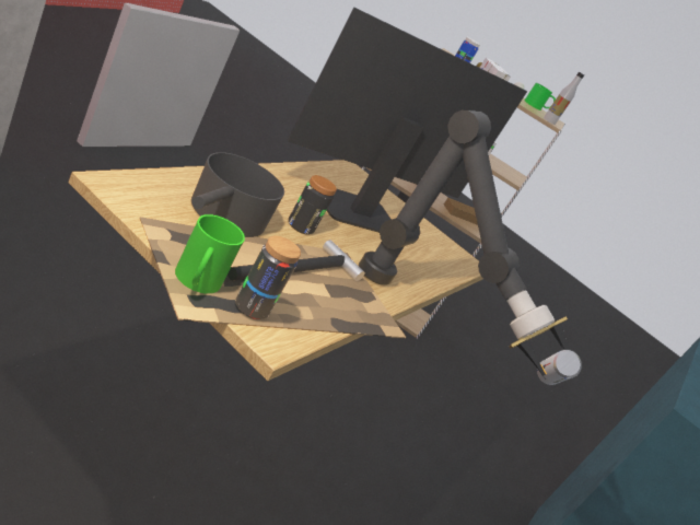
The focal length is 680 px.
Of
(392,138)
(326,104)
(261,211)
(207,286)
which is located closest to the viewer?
(207,286)

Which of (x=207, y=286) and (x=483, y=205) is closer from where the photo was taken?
(x=207, y=286)

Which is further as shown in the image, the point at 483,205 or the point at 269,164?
the point at 269,164

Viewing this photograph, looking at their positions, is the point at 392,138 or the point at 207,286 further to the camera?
the point at 392,138

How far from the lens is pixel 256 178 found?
1477 millimetres

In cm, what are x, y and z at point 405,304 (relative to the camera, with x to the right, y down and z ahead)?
(12.1, 9.2, 149.3)

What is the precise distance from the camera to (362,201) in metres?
1.735

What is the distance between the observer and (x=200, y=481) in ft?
6.743

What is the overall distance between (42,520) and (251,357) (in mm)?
998

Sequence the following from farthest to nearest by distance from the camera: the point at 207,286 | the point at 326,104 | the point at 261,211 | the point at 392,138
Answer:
the point at 392,138 → the point at 326,104 → the point at 261,211 → the point at 207,286

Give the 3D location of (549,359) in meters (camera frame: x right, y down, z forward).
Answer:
(0.388, 0.188, 1.330)

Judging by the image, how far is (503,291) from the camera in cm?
138.4

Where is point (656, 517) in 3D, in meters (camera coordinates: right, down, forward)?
(0.785, 0.653, 1.749)

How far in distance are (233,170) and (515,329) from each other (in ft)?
2.219

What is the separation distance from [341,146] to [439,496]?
4.886 feet

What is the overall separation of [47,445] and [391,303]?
110.9 cm

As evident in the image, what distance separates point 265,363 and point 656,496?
120.2 cm

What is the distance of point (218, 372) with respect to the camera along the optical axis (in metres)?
2.491

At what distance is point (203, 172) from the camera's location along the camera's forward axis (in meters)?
1.358

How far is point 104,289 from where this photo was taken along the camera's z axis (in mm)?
2559

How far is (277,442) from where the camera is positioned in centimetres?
234.7

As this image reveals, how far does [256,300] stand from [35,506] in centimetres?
104.2

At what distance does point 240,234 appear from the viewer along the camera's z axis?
1.168 m
